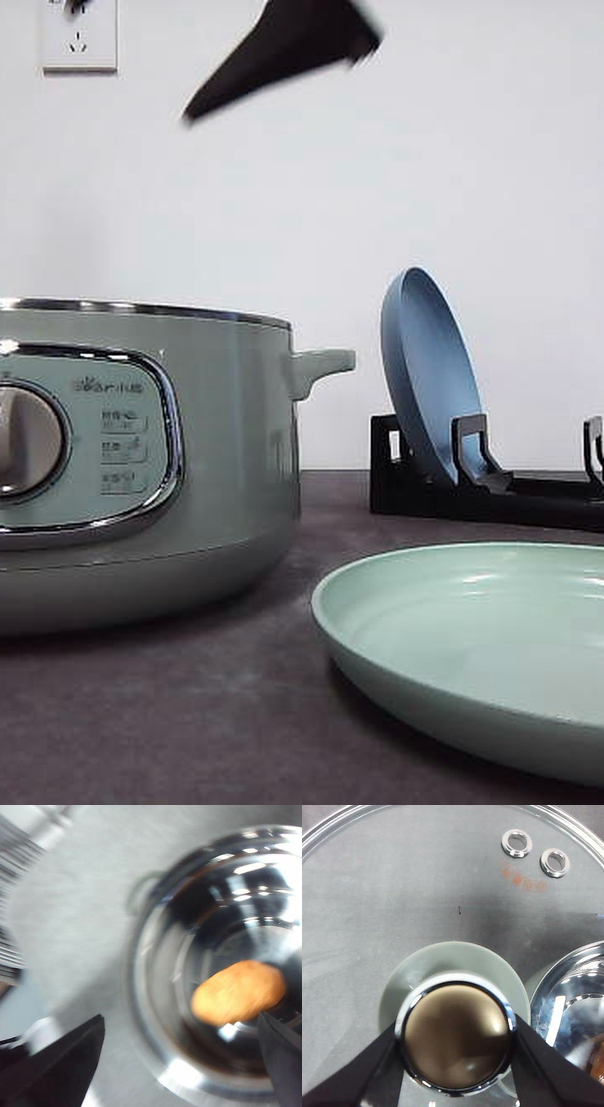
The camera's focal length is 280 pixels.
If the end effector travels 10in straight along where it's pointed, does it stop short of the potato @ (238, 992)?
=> no
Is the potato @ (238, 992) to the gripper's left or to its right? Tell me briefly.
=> Right, as far as I can tell.
